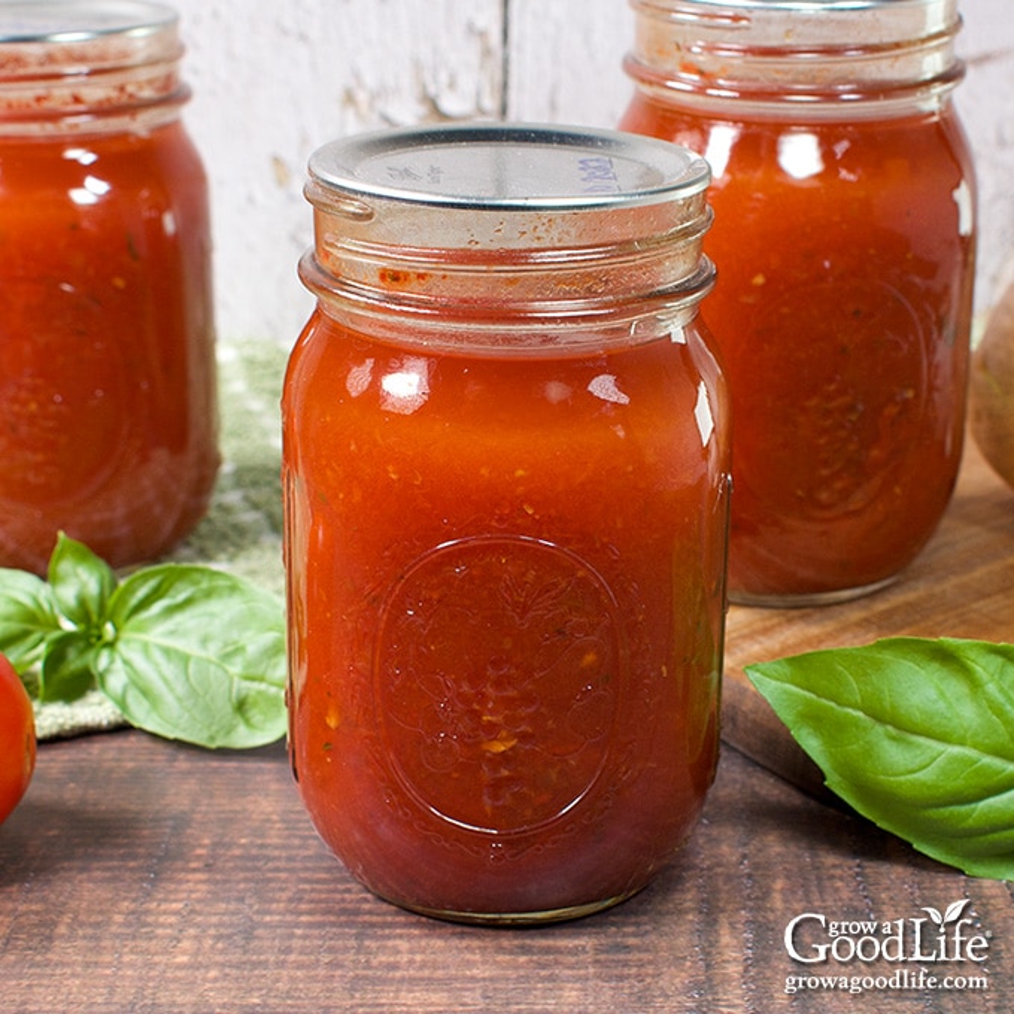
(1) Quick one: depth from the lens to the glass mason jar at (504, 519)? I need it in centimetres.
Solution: ~43.8 cm
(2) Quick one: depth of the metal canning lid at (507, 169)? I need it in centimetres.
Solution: ~45.7 cm
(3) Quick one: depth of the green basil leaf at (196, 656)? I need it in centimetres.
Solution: ~52.5 cm
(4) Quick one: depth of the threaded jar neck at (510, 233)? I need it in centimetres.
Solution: ~42.2 cm
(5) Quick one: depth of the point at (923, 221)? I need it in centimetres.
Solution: ~53.3 cm
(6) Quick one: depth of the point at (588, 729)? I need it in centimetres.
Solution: ~45.2 cm
